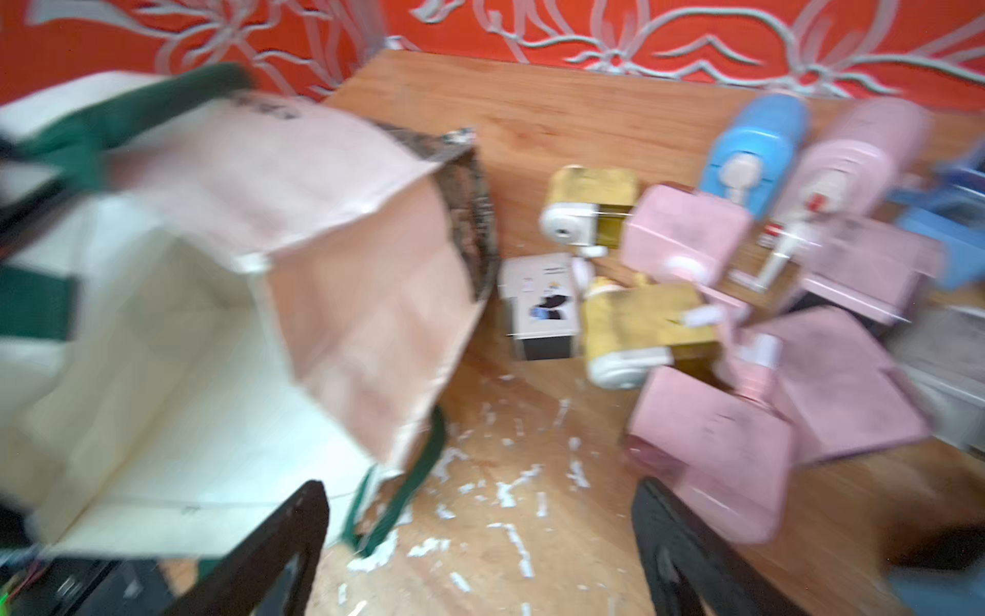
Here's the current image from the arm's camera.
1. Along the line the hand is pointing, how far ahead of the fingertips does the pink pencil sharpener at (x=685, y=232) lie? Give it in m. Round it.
roughly 0.21 m
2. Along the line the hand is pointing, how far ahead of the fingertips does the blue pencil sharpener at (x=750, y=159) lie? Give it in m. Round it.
roughly 0.23 m
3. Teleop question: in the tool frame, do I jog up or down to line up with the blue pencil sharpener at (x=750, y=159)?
up
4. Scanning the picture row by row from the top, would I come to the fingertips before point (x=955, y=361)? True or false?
false
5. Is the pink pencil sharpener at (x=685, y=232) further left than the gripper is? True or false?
false
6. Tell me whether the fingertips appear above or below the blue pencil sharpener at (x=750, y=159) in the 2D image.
below
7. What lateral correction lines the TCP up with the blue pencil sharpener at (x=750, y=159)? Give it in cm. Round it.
right by 21 cm
